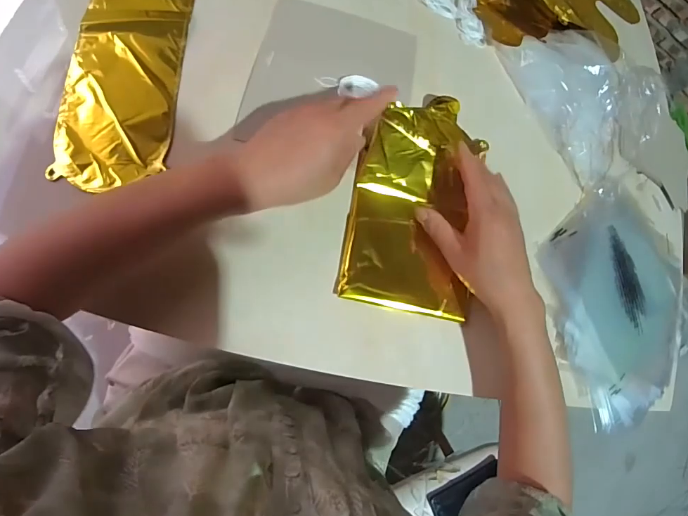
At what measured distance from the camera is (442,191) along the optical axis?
424mm

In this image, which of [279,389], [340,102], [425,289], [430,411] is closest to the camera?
[340,102]

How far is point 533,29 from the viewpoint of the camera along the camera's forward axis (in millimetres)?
505

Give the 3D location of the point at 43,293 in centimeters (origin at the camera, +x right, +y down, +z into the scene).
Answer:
(-21.3, 2.6, 25.3)

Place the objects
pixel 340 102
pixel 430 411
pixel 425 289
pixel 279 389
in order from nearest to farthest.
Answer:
pixel 340 102
pixel 425 289
pixel 279 389
pixel 430 411

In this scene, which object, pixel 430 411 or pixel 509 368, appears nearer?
pixel 509 368

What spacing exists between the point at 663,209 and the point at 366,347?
531 millimetres

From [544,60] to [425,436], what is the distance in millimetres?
1058

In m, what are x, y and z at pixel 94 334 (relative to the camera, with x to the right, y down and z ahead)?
(-0.653, 0.203, 0.990)

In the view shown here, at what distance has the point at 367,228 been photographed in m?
0.397

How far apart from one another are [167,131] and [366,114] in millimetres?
182

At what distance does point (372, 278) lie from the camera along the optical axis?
39.0 centimetres

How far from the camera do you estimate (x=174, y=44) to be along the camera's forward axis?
381 mm

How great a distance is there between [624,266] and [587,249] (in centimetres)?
7.5

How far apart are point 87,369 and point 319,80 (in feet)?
1.117

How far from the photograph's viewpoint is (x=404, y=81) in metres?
0.441

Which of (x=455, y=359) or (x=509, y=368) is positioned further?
(x=455, y=359)

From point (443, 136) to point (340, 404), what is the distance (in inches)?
14.57

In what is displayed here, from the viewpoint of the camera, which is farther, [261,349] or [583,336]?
[583,336]

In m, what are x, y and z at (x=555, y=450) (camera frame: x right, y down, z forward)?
(0.205, 0.185, 0.352)

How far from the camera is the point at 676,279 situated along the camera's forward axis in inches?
20.37

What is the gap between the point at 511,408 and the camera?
0.364 m

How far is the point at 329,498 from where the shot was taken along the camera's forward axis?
11.39 inches
